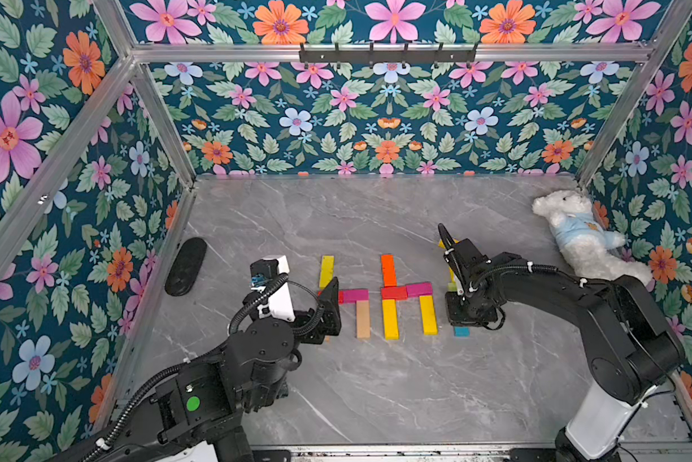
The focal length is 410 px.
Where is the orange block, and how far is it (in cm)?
(388, 266), 102.6 cm
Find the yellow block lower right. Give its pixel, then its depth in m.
(389, 307), 0.952 m
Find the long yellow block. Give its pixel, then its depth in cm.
(327, 265), 102.5 cm
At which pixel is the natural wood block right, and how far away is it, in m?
(364, 307), 0.953 m
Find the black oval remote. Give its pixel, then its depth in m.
(182, 275), 0.980 m
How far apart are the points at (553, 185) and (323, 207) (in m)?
0.673
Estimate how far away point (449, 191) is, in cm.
119.9
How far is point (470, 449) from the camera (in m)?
0.779
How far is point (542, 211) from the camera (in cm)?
108.6
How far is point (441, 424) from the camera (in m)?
0.807
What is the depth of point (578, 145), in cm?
118.5
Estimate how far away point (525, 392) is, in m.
0.845
